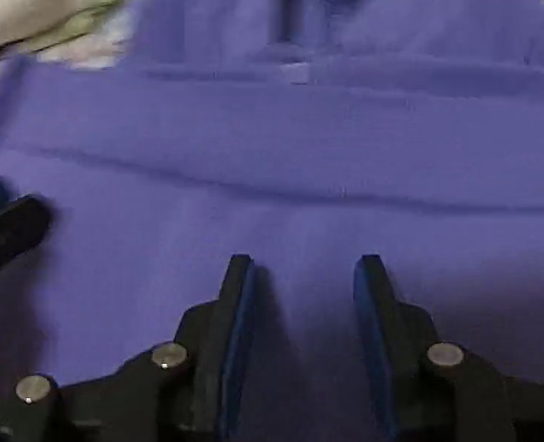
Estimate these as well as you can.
[request] Please report the distance between the lens and the point at (81,430). Use a full sentence.
[reply] The distance from the camera to the point at (81,430) comes out to 7.4 centimetres.
[request] how far between the point at (441,92) and the point at (20,280)
Use a full sentence.
[reply] The Euclidean distance from the point at (441,92) to the point at (20,280) measures 18.8 centimetres.
[request] What's the camera depth reading for the point at (217,368)? Use a full sentence.
[reply] Relative to the camera, the point at (217,368) sits at a depth of 8.5 centimetres.
[request] Give me the range from the camera to the point at (85,169). Use a full sentence.
[reply] Looking through the camera, the point at (85,169) is about 19.4 centimetres away.
